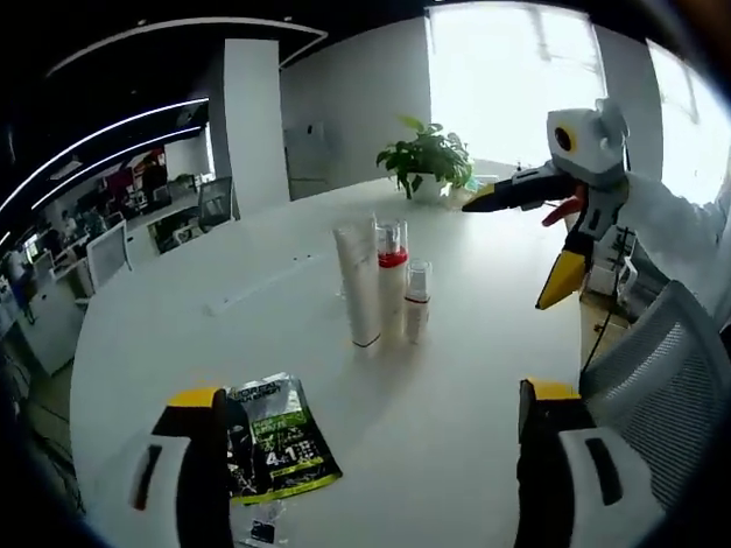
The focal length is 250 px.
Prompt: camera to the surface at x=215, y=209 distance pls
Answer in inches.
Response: 68.0 inches

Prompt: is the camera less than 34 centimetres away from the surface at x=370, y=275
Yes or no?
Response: Yes

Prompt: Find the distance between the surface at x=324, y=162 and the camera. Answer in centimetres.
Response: 292.7 centimetres

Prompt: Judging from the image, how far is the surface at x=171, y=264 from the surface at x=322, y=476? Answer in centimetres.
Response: 77.4 centimetres

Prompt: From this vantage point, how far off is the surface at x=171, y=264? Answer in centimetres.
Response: 62.1 centimetres

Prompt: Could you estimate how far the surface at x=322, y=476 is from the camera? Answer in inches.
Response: 6.9 inches

